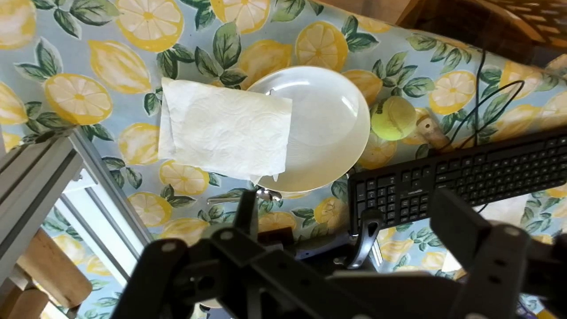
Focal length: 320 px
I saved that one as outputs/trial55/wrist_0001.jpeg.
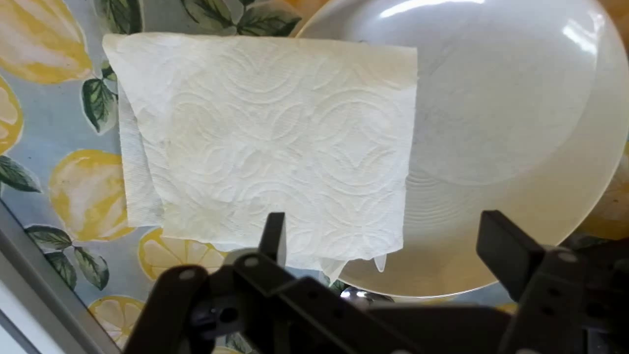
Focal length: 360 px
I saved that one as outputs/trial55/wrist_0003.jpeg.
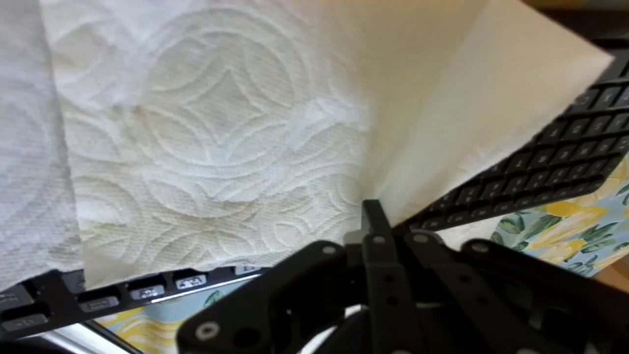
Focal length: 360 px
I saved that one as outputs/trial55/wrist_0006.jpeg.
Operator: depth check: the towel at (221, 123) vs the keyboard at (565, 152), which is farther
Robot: the keyboard
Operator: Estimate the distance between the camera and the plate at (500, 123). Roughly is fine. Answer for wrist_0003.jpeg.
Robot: 23 cm
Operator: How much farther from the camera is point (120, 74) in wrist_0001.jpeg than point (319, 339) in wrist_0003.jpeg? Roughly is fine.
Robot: 36 cm
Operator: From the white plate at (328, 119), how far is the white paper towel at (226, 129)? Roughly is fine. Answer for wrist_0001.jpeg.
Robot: 16 cm
